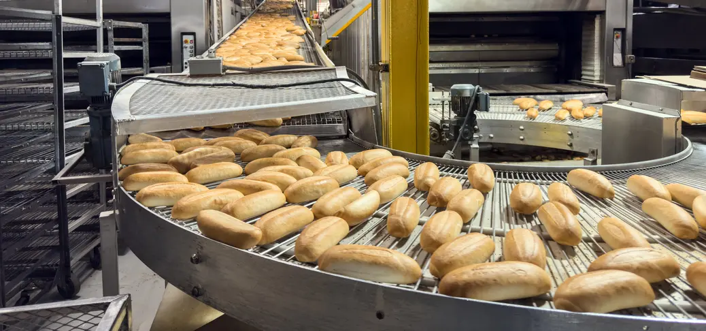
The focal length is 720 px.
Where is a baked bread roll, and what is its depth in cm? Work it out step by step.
Pixel: (496, 280)
Endpoints: (439, 283), (551, 279)
Apparent size = √((551 - 439)² + (283 - 279)²) = 112 px
Physical size ≈ 17.0 cm
Depth = focal length × physical size / apparent size = 720 × 17.0 / 112 = 109.3 cm
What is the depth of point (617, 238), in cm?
126.4
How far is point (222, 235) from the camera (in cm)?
131.0
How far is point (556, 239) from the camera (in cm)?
131.0
